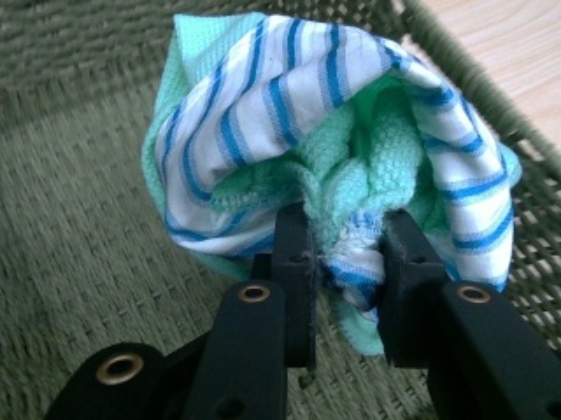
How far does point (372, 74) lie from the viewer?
7.8cm

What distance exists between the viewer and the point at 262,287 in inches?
2.87

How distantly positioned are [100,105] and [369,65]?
0.27 m

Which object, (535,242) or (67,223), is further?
(67,223)

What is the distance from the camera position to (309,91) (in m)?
0.08

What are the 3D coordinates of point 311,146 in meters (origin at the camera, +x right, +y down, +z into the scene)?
(0.008, -0.016, 0.098)

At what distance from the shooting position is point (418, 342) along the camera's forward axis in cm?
7.8

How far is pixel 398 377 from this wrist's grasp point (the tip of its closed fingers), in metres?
0.16

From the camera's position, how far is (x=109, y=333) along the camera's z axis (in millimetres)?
235

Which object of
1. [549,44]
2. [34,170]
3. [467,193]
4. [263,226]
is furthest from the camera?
[549,44]

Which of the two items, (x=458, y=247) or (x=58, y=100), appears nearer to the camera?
(x=458, y=247)

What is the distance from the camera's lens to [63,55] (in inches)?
11.44

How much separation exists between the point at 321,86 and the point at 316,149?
2.1cm

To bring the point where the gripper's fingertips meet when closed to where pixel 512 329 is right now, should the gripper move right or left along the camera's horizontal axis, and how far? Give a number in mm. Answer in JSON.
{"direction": "right", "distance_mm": 20}

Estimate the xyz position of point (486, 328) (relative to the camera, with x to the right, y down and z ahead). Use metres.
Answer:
(0.034, 0.019, 0.059)

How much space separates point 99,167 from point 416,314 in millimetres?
259

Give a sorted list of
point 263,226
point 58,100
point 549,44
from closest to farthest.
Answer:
point 263,226, point 58,100, point 549,44

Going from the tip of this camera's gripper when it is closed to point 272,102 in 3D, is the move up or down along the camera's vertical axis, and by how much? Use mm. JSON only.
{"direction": "up", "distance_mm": 32}

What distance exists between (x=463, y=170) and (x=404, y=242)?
0.081ft

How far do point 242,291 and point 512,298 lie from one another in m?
0.22

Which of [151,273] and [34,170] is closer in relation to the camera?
[151,273]

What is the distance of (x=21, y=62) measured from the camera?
28.0 cm

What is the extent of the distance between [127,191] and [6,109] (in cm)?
11.4

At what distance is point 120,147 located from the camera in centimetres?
28.4

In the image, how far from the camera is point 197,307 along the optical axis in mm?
243

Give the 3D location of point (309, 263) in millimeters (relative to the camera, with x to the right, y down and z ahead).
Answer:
(6, 11, 78)

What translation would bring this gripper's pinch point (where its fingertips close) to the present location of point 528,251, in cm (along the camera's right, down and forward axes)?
(11.9, 1.5, 8.7)
